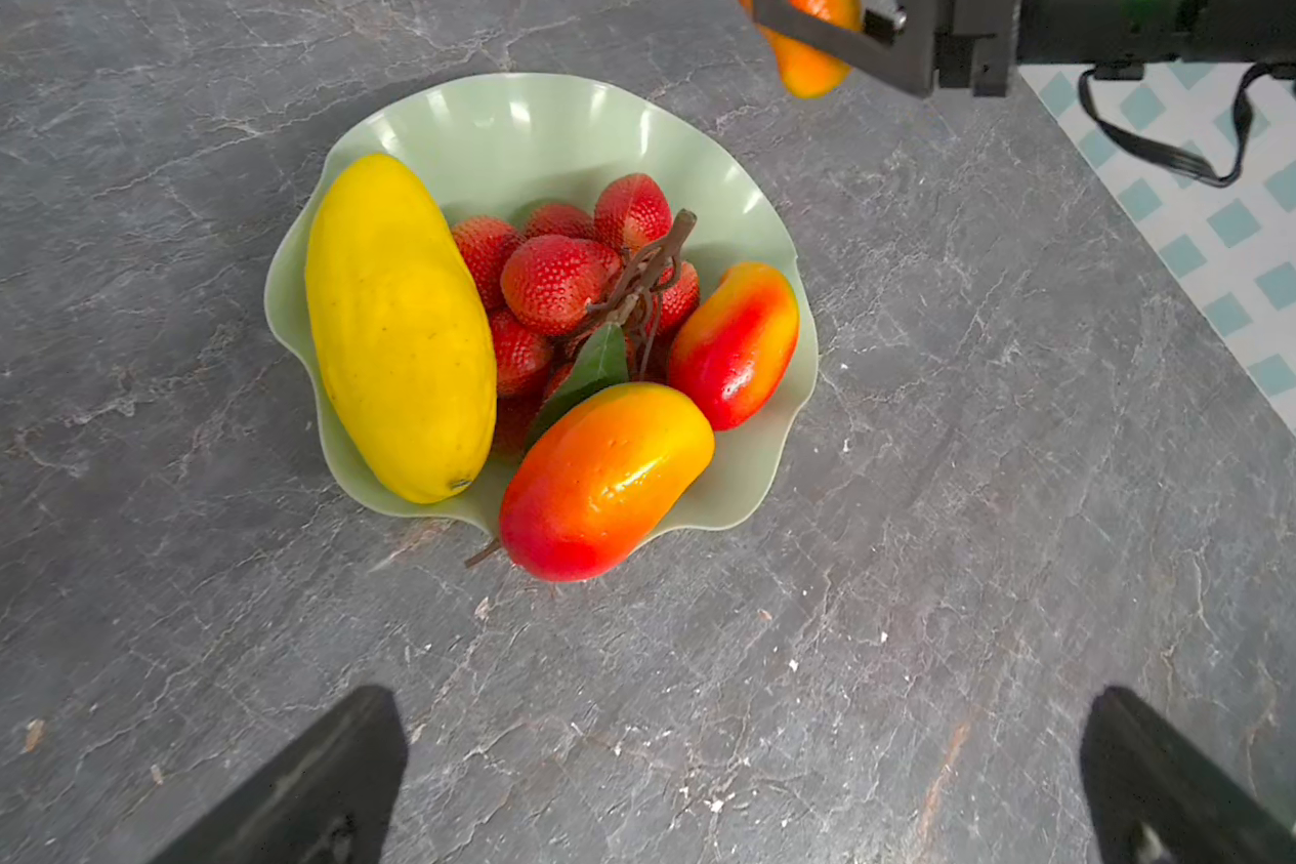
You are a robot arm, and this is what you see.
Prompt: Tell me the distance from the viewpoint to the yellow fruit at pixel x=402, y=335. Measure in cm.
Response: 22.8cm.

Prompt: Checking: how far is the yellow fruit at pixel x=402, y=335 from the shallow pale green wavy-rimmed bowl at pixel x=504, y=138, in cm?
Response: 14.5cm.

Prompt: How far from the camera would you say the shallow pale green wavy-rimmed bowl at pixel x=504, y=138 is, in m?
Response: 0.340m.

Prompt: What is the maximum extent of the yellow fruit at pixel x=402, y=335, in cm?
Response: 11.5cm.

